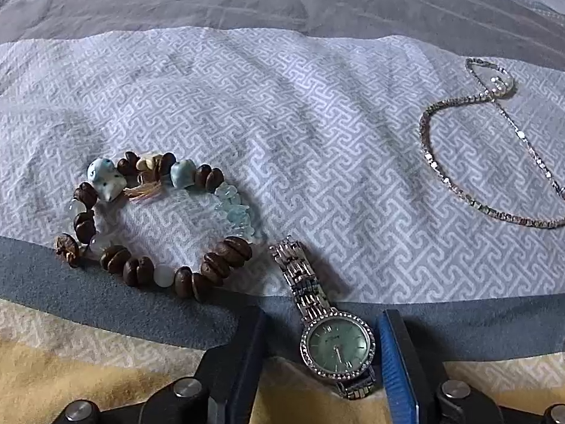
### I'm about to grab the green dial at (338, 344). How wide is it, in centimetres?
1.8 centimetres

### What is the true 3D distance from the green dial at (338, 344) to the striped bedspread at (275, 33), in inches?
7.8 inches

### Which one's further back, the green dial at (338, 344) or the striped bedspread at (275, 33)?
The striped bedspread

